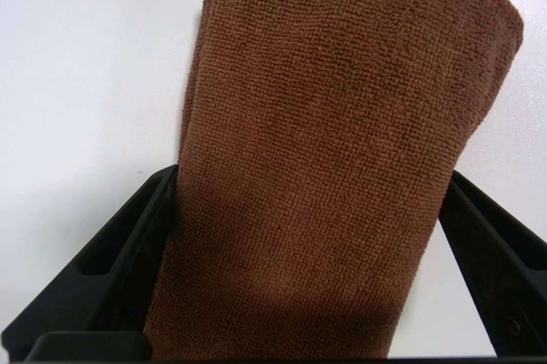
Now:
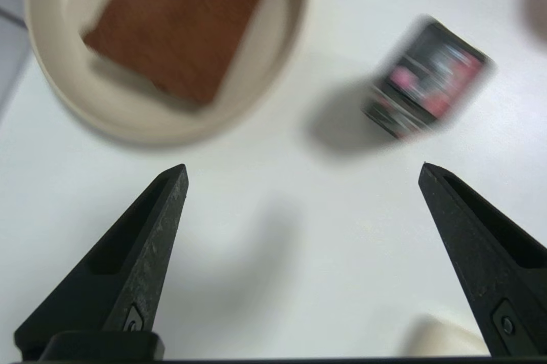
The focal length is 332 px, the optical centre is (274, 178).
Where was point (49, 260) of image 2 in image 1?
[39, 243]
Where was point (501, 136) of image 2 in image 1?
out of view
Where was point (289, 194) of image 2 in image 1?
out of view
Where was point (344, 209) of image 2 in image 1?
out of view
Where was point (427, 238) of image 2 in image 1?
out of view
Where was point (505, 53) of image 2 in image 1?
out of view
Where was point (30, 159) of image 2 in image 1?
out of view
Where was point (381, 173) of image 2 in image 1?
out of view
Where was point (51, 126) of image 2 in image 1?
out of view
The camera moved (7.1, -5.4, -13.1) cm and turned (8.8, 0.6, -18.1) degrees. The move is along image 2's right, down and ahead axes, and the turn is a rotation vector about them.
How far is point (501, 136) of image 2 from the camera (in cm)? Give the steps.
In image 1: out of view, so can't triangulate
Depth by eye: about 23.3 cm
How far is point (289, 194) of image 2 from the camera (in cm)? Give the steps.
In image 1: out of view, so can't triangulate
Depth by eye: about 25.4 cm
